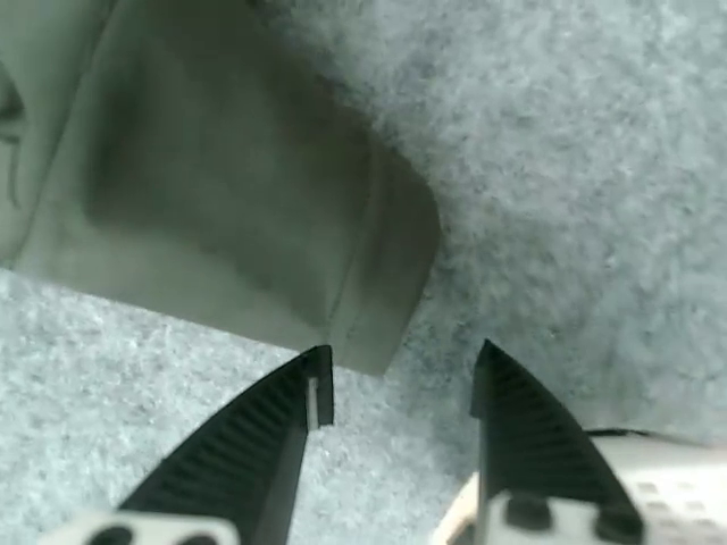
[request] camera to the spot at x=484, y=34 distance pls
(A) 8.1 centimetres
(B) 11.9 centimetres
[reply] (B)
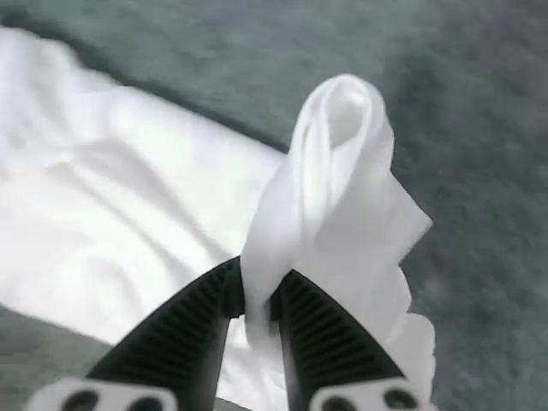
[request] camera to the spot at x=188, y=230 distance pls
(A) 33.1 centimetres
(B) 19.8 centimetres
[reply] (B)
